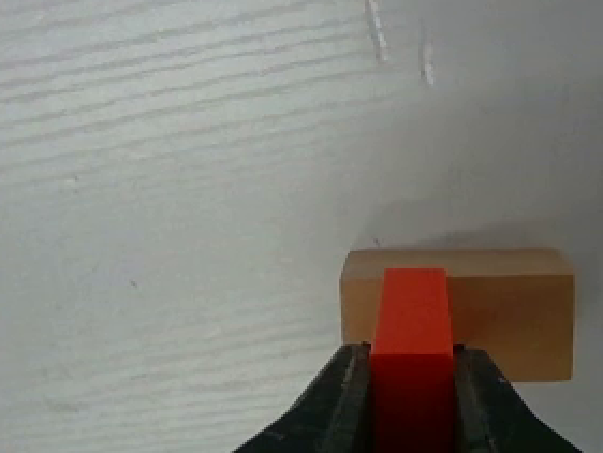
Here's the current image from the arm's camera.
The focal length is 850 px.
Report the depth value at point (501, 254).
About 19.1 cm.

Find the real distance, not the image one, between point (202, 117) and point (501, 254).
About 7.5 cm.

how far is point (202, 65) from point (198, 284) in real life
About 5.1 cm.

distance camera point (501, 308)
About 17.4 cm.

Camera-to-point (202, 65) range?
About 19.5 cm.

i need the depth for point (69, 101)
About 20.1 cm.

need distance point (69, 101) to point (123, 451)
About 8.8 cm.

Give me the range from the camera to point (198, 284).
About 20.7 cm.

